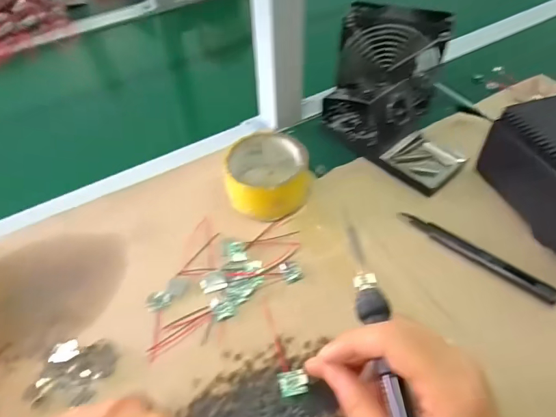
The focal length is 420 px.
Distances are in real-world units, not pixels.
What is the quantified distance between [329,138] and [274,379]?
0.31 m

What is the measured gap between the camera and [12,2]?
73.0cm

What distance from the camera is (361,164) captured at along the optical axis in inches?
18.97

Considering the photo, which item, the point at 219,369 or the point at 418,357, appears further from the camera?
the point at 219,369

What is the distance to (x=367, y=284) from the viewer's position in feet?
0.94

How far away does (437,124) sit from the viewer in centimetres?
52.2

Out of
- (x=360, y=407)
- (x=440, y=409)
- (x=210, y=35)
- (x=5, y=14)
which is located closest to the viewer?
(x=440, y=409)

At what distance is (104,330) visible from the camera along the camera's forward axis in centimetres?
36.1

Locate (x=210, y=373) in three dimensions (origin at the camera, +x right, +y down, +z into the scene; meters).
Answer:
(-0.055, 0.133, 0.332)

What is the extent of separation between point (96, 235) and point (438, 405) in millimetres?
346

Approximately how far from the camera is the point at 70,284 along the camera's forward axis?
1.288 feet

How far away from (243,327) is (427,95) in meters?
0.36

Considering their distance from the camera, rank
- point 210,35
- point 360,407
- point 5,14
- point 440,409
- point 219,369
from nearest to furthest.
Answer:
1. point 440,409
2. point 360,407
3. point 219,369
4. point 5,14
5. point 210,35

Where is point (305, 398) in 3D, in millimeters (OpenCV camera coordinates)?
(21, 147, 321)

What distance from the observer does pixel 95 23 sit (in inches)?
29.61

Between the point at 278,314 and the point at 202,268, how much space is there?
86mm

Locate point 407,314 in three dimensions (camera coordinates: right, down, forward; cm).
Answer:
(11.4, 9.3, 37.0)

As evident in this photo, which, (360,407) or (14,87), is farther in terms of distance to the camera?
(14,87)

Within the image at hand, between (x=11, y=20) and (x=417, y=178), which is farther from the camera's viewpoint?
(x=11, y=20)

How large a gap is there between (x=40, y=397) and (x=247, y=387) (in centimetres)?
16.3

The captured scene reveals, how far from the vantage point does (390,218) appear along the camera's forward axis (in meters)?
0.43

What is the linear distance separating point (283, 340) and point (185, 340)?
0.08 m

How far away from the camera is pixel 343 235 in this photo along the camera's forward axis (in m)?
0.42
